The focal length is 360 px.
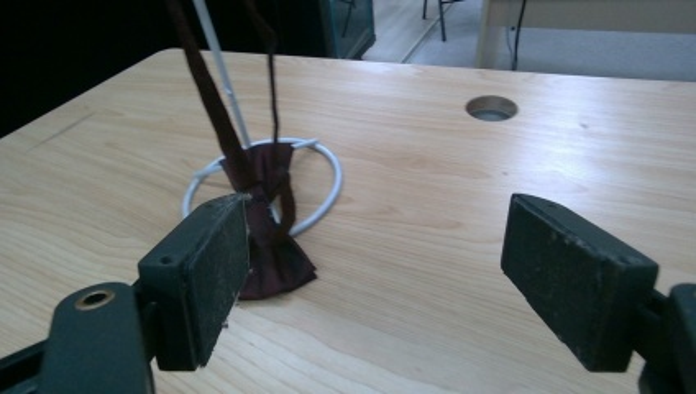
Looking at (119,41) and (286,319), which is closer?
(286,319)

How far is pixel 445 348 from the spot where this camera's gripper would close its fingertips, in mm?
120

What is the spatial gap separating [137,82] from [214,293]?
1.828 ft

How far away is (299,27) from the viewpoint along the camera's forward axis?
1.404m

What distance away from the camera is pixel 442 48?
2.072m

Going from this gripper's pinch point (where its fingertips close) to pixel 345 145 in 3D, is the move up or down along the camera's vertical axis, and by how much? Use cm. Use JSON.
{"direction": "up", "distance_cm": 5.5}

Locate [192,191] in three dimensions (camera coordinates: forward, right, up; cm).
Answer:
(31.2, -13.5, 0.5)

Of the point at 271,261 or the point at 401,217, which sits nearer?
the point at 271,261

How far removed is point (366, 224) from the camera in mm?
265

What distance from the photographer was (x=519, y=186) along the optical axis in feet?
0.893

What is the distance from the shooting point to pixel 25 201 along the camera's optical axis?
34.1cm

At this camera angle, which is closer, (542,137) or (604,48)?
(542,137)

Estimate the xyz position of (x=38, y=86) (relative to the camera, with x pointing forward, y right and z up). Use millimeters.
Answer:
(847, -738, 264)

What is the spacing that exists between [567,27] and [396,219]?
4.620ft

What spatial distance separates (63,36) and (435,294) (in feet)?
3.503

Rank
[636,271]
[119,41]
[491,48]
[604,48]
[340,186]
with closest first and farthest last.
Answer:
[636,271]
[340,186]
[119,41]
[491,48]
[604,48]

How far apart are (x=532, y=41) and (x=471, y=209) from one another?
7.131 feet

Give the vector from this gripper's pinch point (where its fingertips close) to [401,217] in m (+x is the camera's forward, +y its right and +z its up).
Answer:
(0.152, 0.031, -0.009)

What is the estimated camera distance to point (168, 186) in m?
0.327

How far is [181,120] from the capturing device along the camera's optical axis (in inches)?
16.39

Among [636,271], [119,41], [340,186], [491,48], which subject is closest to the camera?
[636,271]

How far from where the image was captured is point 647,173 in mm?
265

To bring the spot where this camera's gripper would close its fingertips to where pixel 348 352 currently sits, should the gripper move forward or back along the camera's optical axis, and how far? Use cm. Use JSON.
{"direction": "forward", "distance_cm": 8.7}

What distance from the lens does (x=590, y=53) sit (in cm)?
183.4

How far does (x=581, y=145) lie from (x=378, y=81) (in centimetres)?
22.4

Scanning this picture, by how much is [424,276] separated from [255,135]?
0.233 m

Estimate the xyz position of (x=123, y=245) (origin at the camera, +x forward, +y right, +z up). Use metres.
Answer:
(0.279, -0.176, -0.038)
